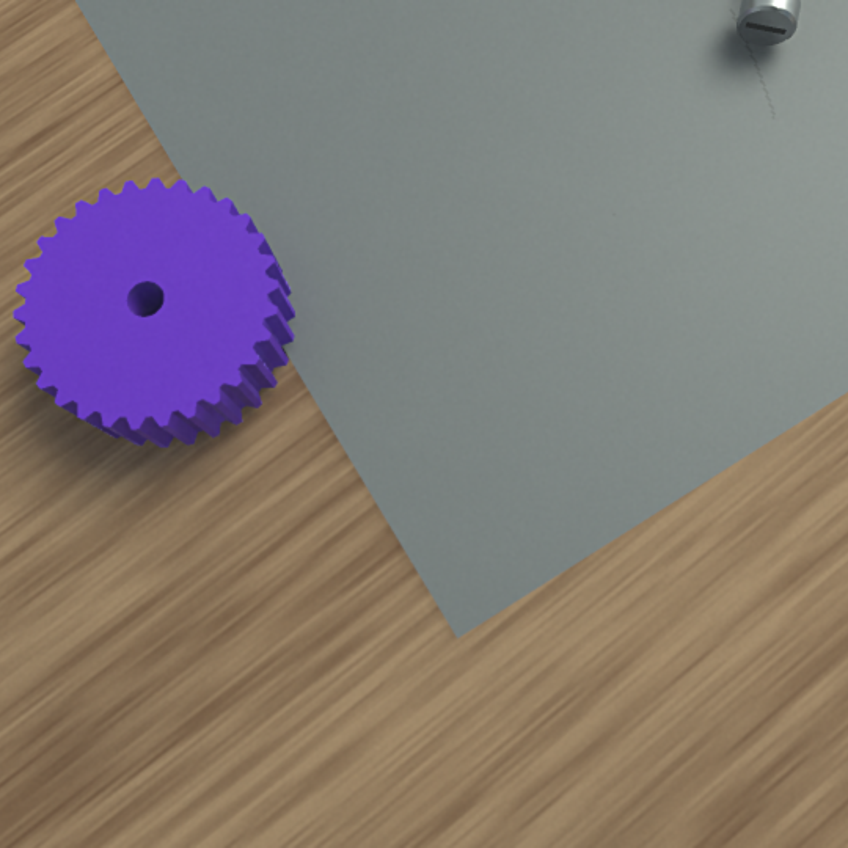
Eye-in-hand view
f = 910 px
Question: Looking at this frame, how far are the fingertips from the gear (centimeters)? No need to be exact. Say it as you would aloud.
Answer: Ten centimetres.

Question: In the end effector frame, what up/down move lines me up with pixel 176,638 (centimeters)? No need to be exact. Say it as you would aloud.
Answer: Down: six centimetres.

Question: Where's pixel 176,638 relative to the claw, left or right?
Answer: Left.

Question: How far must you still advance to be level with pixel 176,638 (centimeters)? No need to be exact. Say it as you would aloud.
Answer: Five centimetres.

